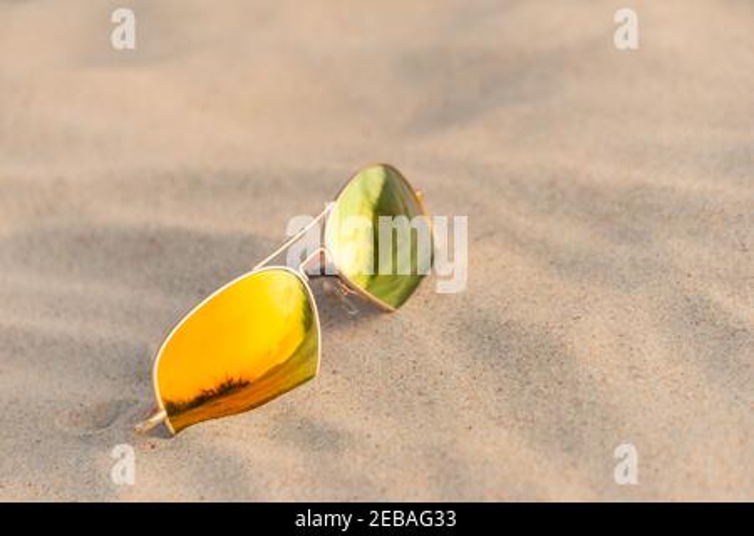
width across the green mirrored lens at x=381, y=235 (metres) = 0.05
the green mirrored lens at x=381, y=235 → the sunglasses at x=284, y=305 length (metres) = 0.06
the orange mirrored lens at x=240, y=349 span (metres) = 0.06
